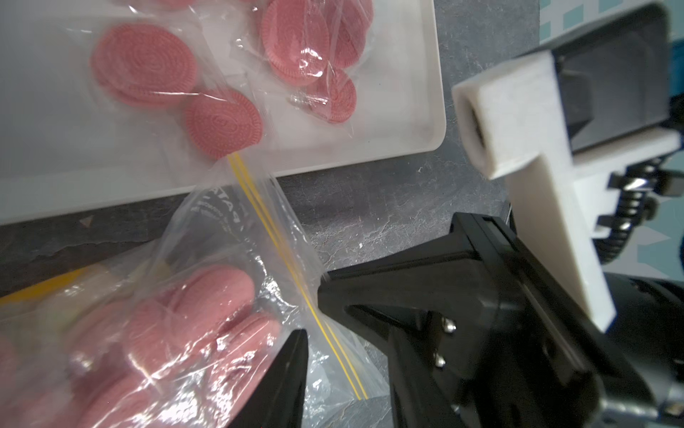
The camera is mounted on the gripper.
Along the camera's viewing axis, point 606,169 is 7 centimetres out.
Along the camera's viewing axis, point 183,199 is 15 centimetres out.
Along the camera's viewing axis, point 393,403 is 9 centimetres out.
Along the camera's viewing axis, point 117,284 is 12 centimetres out.
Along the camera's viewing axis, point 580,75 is 7 centimetres out.
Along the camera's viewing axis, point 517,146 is 7 centimetres out.
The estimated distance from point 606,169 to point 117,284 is 21 centimetres.
